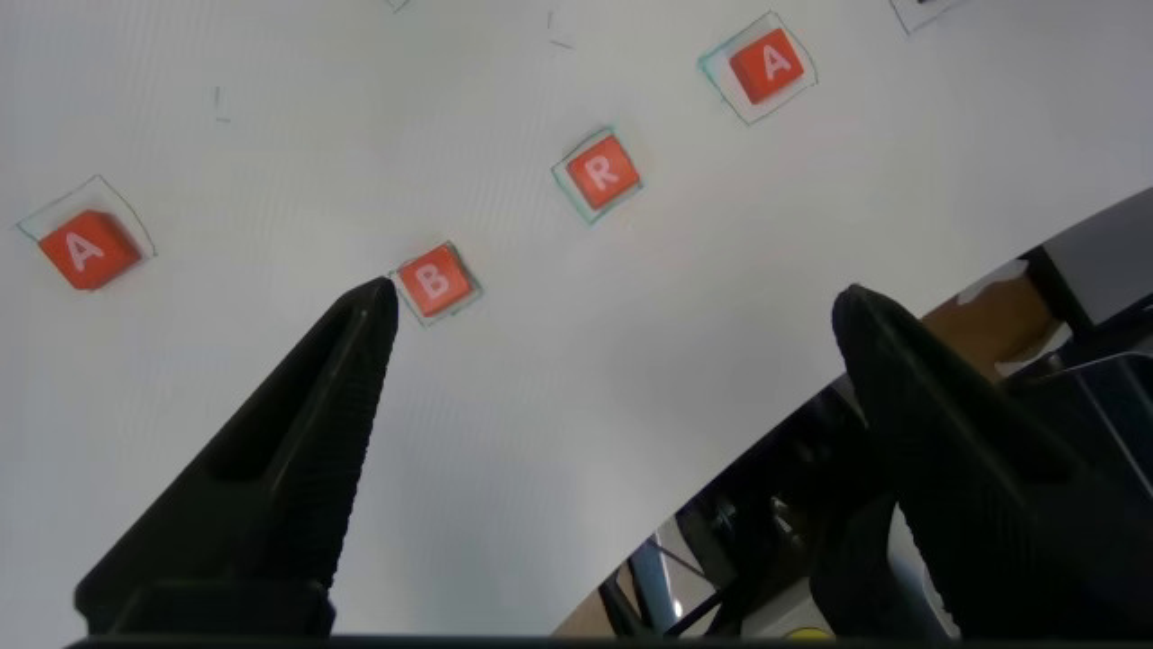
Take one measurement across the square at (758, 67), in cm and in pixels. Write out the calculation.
Real size: about 4.8 cm
Edges: (737, 35), (783, 104)
Apparent size = sqrt((783 - 737)^2 + (104 - 35)^2) = 83 px
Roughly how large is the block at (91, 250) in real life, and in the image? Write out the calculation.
Real size: about 3.3 cm
Edges: (70, 221), (111, 278)
Apparent size = sqrt((111 - 70)^2 + (278 - 221)^2) = 70 px
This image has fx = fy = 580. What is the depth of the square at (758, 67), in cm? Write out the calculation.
Distance from the camera = focal length * real size / apparent size = 580 * 4.8 / 83 = 33.5 cm
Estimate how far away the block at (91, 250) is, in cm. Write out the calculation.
Distance from the camera = focal length * real size / apparent size = 580 * 3.3 / 70 = 27.3 cm
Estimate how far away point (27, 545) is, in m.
0.310
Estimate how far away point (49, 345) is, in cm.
30.6
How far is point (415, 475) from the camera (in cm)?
33.2
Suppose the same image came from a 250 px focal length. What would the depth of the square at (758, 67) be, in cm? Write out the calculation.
Distance from the camera = focal length * real size / apparent size = 250 * 4.8 / 83 = 14.5 cm
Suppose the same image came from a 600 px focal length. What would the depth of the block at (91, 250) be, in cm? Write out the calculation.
Distance from the camera = focal length * real size / apparent size = 600 * 3.3 / 70 = 28.3 cm
